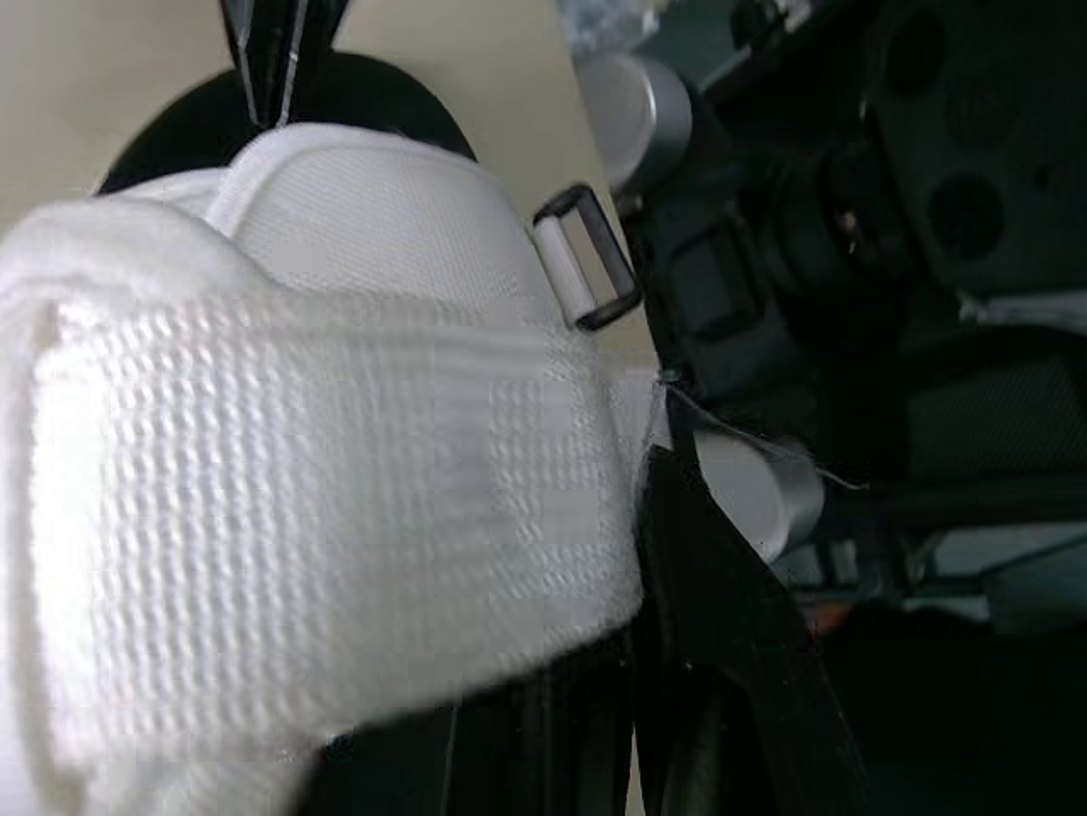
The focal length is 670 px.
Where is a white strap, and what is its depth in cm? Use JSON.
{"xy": [326, 514], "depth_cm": 5.2}
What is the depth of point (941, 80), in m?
0.224
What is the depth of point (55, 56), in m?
0.133
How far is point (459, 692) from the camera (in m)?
0.053
